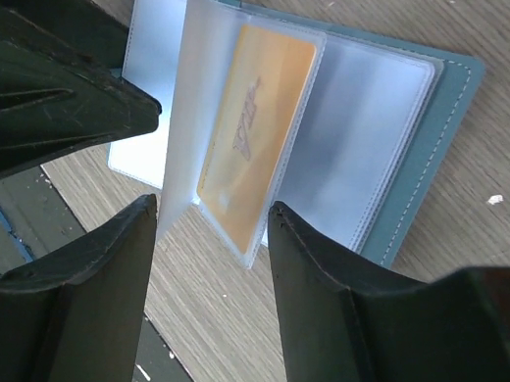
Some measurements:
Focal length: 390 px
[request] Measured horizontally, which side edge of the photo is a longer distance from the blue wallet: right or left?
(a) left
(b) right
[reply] (a) left
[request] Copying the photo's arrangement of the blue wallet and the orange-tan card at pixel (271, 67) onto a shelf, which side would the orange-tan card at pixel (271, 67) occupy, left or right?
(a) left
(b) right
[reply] (a) left
